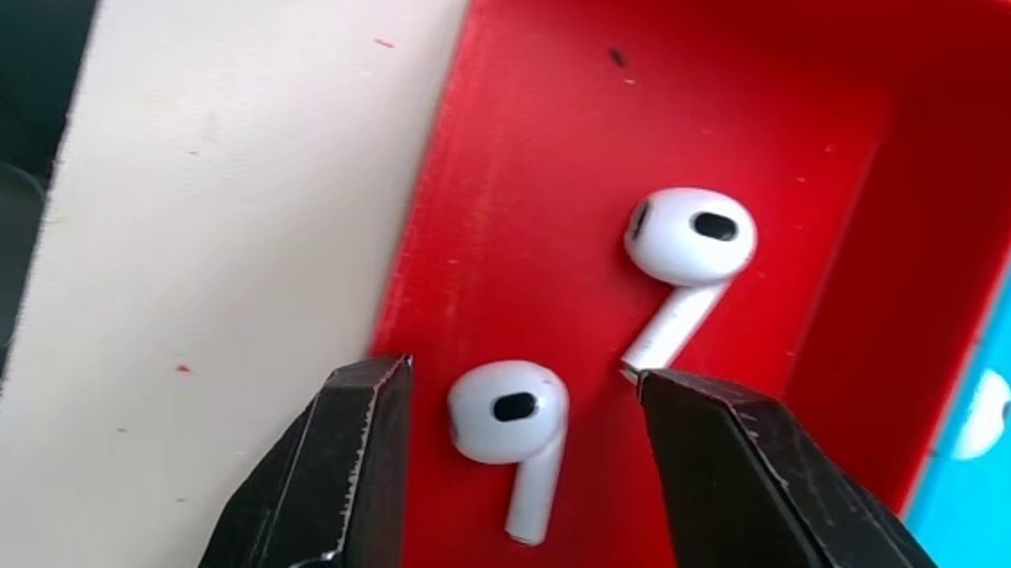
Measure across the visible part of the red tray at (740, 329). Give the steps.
Real size: about 7.4 cm
Opposite edges: (405, 228), (949, 392)
Apparent size = sqrt((949 - 405)^2 + (392 - 228)^2) = 568 px
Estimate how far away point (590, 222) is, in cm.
10.5
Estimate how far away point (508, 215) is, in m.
0.103
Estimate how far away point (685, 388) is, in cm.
9.9
